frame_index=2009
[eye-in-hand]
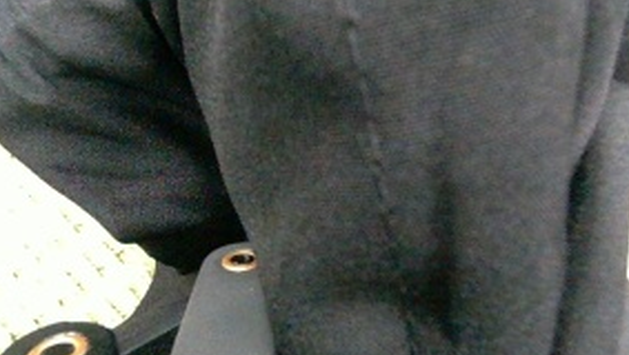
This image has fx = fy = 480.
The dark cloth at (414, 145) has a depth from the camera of 53mm.
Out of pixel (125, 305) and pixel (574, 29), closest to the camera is pixel (574, 29).
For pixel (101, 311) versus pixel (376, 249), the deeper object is pixel (101, 311).
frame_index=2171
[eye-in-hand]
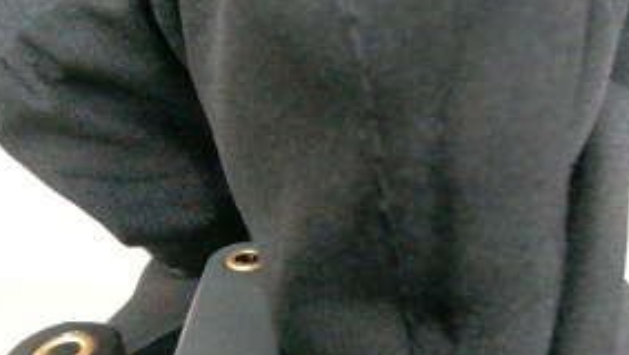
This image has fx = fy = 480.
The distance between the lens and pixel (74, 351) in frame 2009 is 67mm.
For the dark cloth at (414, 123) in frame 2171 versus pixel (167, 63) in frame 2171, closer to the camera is the dark cloth at (414, 123) in frame 2171.
